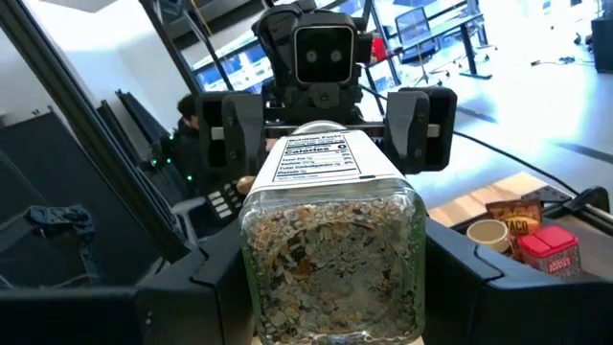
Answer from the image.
- What's the camera's distance to the spot at 131,227? (Unit: m) Just the number.
= 3.11
- What is the distance between the camera and the spot at 410,42? (Unit: m) Just the number.
= 4.19
- Depth estimate for the spot at 82,241, please. (Unit: m) Just the number.
= 0.67
- Please tell me whether the spot at 74,198 or the spot at 174,90 is farther from the camera.
= spot at 174,90
- What's the distance from my viewpoint to the spot at 63,151? (Unit: m) Just the number.
= 2.74
- For this image, determine the depth of the spot at 328,146. (Unit: m) Just the number.
= 0.11
- How far does the spot at 328,146 sit from the spot at 82,241? (Unit: m) Just the number.
= 0.76
